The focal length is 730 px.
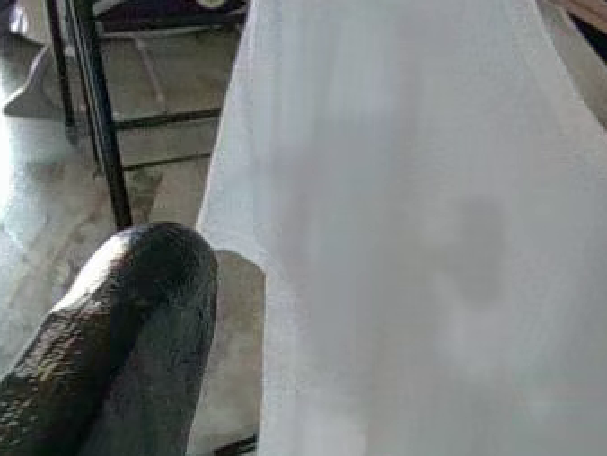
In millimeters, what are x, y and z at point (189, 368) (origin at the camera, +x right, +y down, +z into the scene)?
(-14, 18, 95)

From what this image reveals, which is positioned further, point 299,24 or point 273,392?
point 273,392

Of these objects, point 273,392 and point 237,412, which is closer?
point 273,392

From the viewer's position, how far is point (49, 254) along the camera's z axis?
1.12m

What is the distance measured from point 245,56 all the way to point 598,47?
208 mm

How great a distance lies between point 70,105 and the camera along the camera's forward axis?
126.0 cm

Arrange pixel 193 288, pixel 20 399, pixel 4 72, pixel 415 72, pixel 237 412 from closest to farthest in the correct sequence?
pixel 20 399, pixel 193 288, pixel 415 72, pixel 237 412, pixel 4 72

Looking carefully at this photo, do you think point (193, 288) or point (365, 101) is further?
point (365, 101)

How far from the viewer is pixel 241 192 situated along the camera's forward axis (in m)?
0.45

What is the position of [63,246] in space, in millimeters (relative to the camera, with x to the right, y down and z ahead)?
(-353, 28, 1131)

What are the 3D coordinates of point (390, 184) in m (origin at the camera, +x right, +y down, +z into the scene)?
(0.042, -0.021, 0.344)

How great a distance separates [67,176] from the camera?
1.26 m

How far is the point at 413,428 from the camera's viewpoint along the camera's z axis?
394 millimetres

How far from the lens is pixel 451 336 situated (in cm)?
34.4

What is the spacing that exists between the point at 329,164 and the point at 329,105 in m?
0.03

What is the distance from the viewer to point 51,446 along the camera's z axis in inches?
2.46

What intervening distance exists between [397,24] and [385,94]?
0.03 m

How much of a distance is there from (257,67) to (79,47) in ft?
1.36

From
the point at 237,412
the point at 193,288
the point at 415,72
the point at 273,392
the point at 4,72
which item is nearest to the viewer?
the point at 193,288

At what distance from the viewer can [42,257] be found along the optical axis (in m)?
1.11

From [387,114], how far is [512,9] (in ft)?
0.29

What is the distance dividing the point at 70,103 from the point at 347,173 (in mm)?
996

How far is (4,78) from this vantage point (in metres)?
1.50
